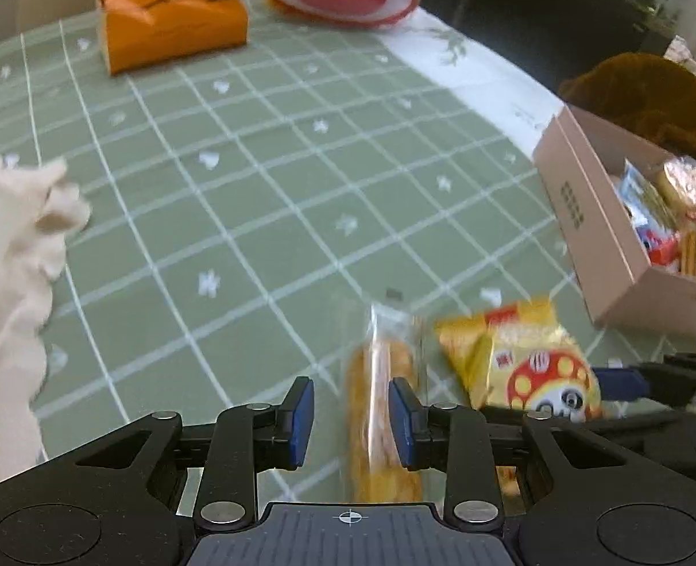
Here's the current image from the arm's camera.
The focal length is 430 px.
(1) distance camera the spot at (676, 440)
A) 1.0 inches
B) 3.8 inches
C) 2.5 inches
D) 1.6 inches
Solution: B) 3.8 inches
(2) Which one's nearer, the spot at (130, 204) or the spot at (269, 42)?
A) the spot at (269, 42)
B) the spot at (130, 204)
Solution: B) the spot at (130, 204)
(3) Find out if the spot at (136, 319) is farther than 6 inches from the camera
A) No
B) Yes
Solution: B) Yes
(4) Need depth of the spot at (265, 380) from the camera.
A) 5.4 inches
B) 12.9 inches
C) 8.4 inches
D) 20.0 inches
Solution: C) 8.4 inches
(5) Looking at this photo, is the spot at (163, 84) farther from the camera than the spot at (347, 208)?
A) Yes
B) No
Solution: A) Yes
(6) Can you measure the spot at (163, 84) to the spot at (269, 42)?
A) 3.1 inches
B) 5.6 inches
C) 1.7 inches
D) 10.2 inches
Solution: B) 5.6 inches
(7) Distance of the spot at (130, 204) relative to the spot at (347, 208)?
A) 3.0 inches
B) 5.9 inches
Solution: B) 5.9 inches
(8) What is the direct line distance between the spot at (676, 440) and the spot at (136, 319)?
A) 9.8 inches
B) 6.1 inches
Solution: A) 9.8 inches
